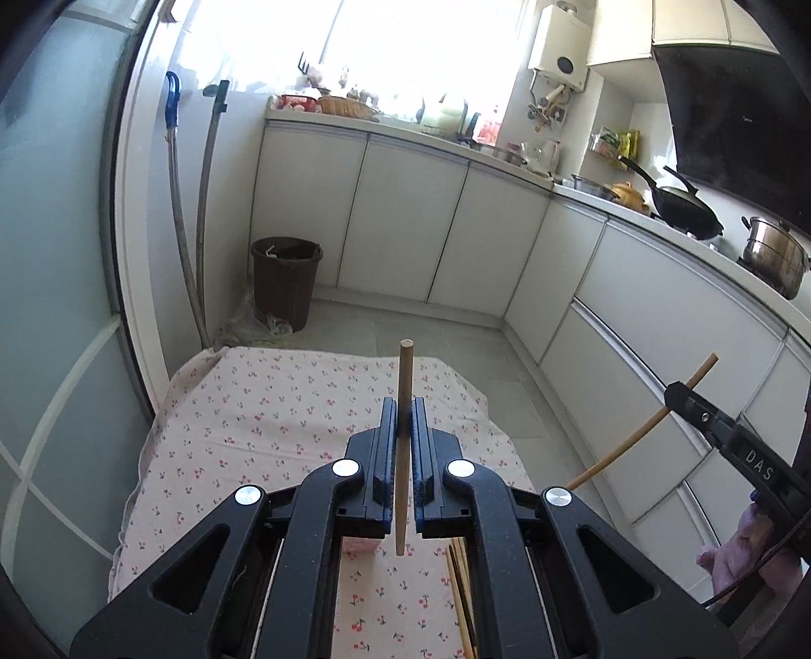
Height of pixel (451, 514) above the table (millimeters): 339
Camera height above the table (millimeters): 405
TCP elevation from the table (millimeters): 310
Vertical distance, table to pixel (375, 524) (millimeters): 334
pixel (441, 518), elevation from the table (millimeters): 338
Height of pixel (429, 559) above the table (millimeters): 0
